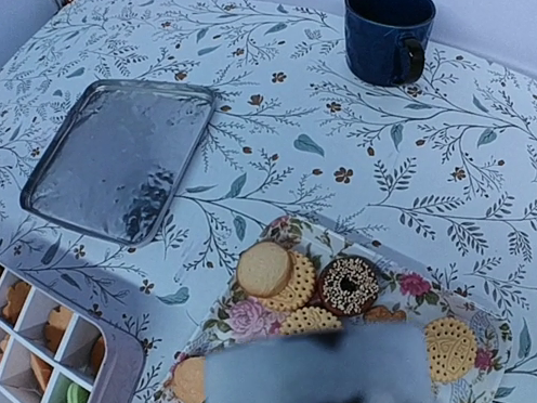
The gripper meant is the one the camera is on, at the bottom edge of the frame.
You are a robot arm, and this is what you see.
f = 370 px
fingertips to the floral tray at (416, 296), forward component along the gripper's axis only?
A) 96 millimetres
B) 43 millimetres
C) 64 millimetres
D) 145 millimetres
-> D
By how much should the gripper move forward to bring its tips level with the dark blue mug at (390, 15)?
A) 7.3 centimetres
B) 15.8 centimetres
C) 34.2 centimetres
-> C
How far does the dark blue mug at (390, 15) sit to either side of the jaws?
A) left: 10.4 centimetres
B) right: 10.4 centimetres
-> B
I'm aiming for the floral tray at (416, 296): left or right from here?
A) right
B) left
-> A
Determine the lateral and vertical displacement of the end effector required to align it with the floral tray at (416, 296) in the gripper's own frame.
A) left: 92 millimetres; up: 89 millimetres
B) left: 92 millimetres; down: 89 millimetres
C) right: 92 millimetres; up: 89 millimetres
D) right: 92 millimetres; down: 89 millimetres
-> D
